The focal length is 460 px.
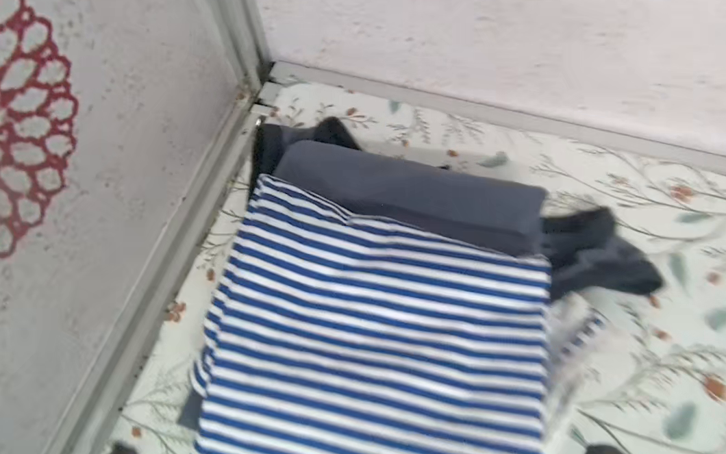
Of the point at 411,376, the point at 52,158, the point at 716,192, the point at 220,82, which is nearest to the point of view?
the point at 411,376

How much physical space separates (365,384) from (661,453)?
19.2cm

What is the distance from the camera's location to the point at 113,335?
0.399m

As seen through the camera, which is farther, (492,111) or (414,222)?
(492,111)

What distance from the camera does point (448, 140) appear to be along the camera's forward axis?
40.9cm

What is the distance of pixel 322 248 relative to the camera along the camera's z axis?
0.318 metres

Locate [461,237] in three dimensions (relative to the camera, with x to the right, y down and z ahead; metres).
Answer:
(0.071, 0.007, 0.328)

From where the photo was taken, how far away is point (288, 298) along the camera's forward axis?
31.0 cm

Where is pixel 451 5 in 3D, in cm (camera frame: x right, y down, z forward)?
(7.5, -17.7, 38.3)

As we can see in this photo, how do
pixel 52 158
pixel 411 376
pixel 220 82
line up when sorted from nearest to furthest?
pixel 411 376, pixel 52 158, pixel 220 82

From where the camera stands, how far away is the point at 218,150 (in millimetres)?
467

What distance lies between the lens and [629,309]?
1.067ft

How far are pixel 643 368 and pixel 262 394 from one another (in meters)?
0.254

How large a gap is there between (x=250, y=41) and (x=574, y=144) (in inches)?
13.03

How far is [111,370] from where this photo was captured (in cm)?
37.1

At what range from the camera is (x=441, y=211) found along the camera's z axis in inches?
13.23

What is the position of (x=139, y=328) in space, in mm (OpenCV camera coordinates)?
(-178, 75, 379)

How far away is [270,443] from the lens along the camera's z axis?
289 mm

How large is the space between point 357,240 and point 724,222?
286mm

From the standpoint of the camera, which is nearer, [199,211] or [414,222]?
[414,222]

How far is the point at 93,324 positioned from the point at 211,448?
0.161 meters

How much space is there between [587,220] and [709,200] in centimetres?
10.1
